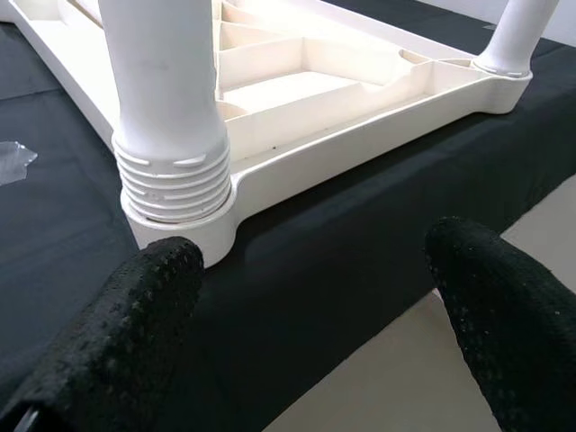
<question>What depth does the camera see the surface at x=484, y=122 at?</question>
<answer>It's 32.6 cm away.</answer>
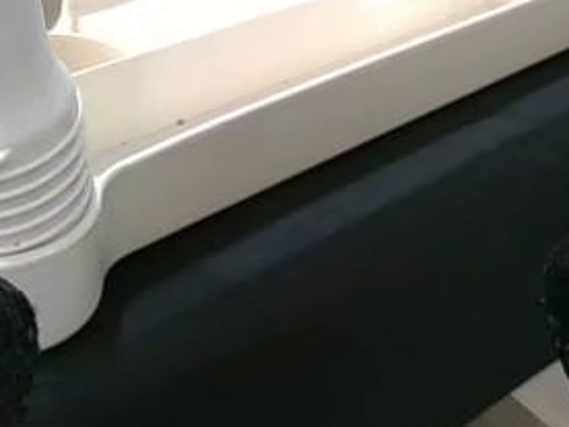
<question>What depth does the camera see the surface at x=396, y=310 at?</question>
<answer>It's 28.3 cm away.</answer>
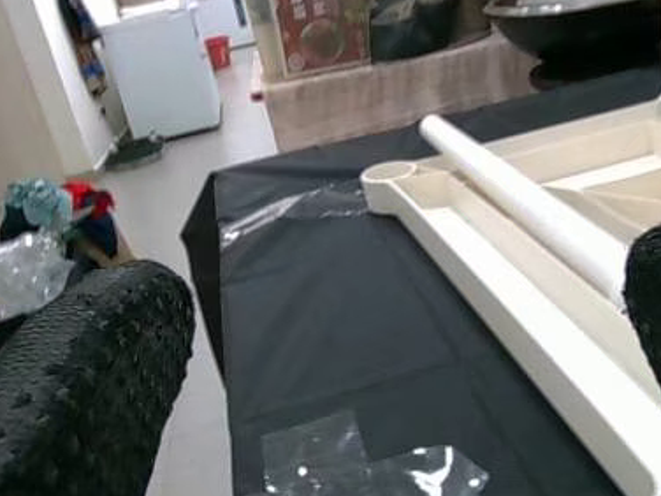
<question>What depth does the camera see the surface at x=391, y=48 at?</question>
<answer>It's 140.0 cm away.</answer>
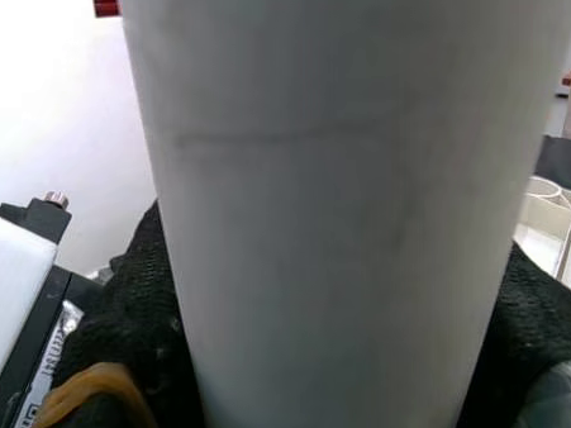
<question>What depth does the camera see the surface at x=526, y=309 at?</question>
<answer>It's 6.4 cm away.</answer>
